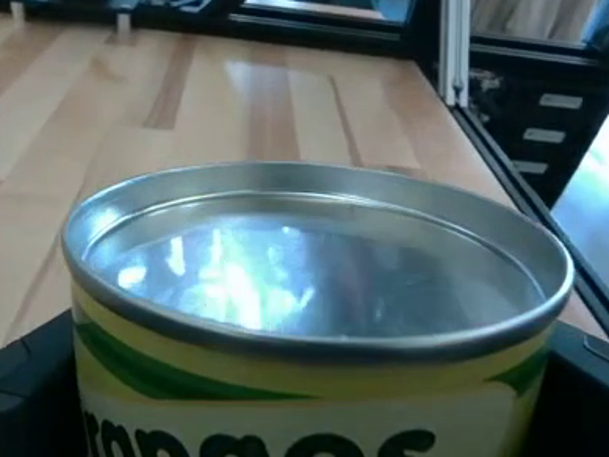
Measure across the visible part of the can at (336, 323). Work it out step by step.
Real size ≈ 6.0 cm
Endpoints: (75, 323), (553, 323)
Apparent size = 553 − 75 = 478 px
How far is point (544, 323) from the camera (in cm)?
6.1
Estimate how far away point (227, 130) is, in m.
0.368
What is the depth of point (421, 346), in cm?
5.3
